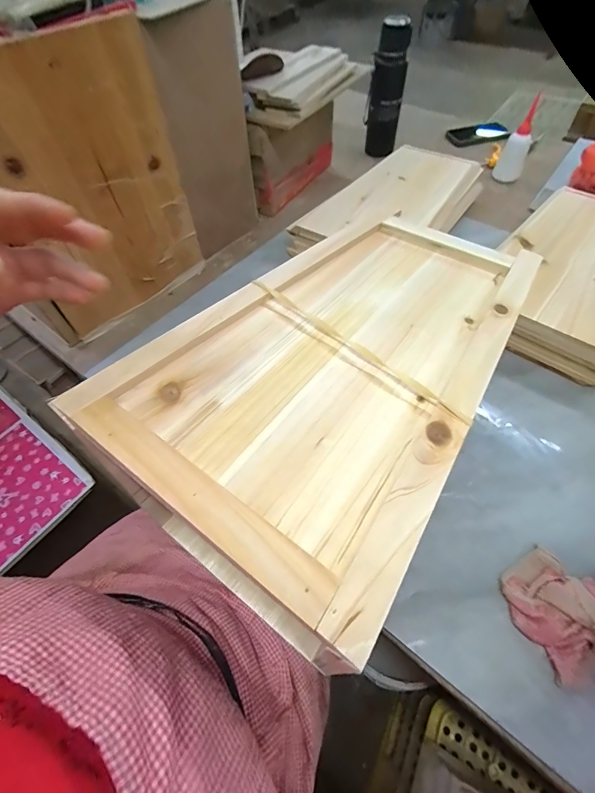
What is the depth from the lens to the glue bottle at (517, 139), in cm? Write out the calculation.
Edge pixels: (540, 93), (499, 182)
Actual span across the line of sight ≈ 22.9 cm
Apparent span = sqrt((540 - 499)^2 + (182 - 93)^2) = 98 px
Focal length ≈ 370 px
Distance from the camera = focal length * actual span / apparent span = 370 * 22.9 / 98 = 86.5 cm
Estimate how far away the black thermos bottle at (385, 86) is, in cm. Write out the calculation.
Edge pixels: (397, 15), (376, 157)
Actual span across the line of sight ≈ 36.7 cm
Apparent span = sqrt((397 - 376)^2 + (157 - 15)^2) = 144 px
Distance from the camera = focal length * actual span / apparent span = 370 * 36.7 / 144 = 94.3 cm
